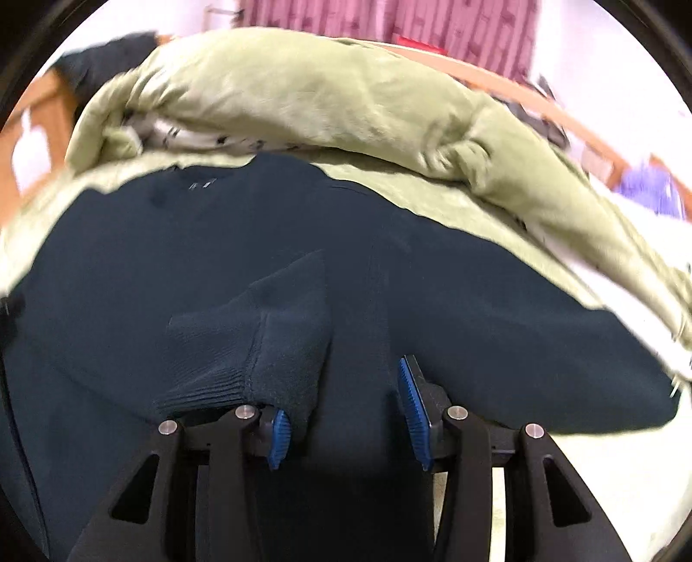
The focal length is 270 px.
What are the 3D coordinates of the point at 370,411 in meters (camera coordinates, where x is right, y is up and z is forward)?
(0.010, -0.064, 0.136)

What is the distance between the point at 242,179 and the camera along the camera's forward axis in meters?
0.295

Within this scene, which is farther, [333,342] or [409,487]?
[333,342]

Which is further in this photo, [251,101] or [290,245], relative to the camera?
[251,101]

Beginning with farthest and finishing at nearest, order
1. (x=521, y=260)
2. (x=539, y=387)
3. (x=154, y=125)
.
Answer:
(x=154, y=125), (x=521, y=260), (x=539, y=387)

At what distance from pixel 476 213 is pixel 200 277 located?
352 mm

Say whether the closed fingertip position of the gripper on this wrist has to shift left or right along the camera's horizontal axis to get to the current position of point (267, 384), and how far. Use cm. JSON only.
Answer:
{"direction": "left", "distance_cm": 3.6}

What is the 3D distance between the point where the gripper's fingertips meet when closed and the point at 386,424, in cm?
3.8

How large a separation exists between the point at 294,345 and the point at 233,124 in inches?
15.55

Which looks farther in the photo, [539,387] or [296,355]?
[539,387]

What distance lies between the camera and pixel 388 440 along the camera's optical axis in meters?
0.126

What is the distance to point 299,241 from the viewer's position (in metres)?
0.232

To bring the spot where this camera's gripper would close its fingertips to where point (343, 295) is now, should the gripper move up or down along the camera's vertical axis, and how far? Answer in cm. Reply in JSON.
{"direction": "up", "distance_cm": 3.6}

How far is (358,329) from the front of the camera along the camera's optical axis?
0.173 metres

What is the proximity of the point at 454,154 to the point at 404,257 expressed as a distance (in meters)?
0.246

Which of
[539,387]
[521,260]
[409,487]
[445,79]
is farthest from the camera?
[445,79]

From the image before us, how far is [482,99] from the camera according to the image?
32.7 centimetres

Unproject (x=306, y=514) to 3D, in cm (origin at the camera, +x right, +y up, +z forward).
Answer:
(-2.2, -10.8, 9.6)

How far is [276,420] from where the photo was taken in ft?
0.268

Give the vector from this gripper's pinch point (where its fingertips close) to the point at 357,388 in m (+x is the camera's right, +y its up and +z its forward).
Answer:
(0.002, -0.017, 0.016)

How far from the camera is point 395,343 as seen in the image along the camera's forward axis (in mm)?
169

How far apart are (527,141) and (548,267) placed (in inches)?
7.67

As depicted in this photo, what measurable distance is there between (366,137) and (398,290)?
0.854ft

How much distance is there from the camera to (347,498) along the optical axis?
0.340 feet

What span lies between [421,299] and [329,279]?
0.071 metres

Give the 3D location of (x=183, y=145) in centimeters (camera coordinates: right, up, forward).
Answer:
(-32.7, 28.9, 37.9)

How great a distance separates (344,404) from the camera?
13.8 cm
